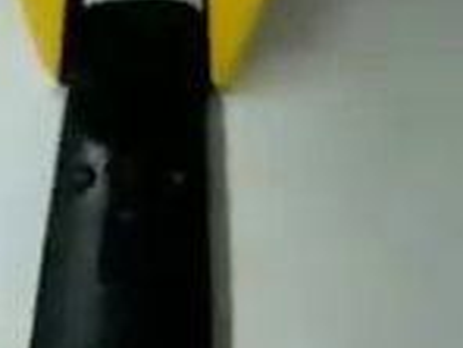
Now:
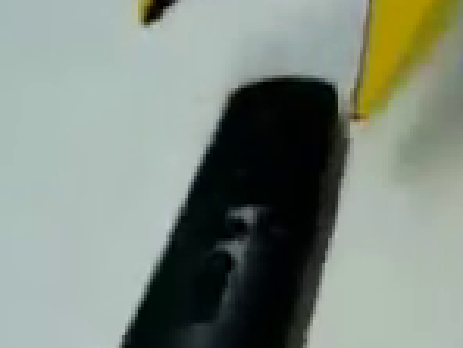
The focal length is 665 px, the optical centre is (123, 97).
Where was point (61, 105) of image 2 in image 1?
out of view
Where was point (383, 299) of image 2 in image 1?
out of view
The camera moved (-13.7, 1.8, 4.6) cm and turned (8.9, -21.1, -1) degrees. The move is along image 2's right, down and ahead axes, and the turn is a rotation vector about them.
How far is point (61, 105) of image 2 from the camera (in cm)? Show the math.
Same point in image 1: out of view, so can't triangulate
Estimated depth ≈ 27.4 cm
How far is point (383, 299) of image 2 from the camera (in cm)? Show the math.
Same point in image 1: out of view, so can't triangulate
Estimated depth ≈ 15.3 cm
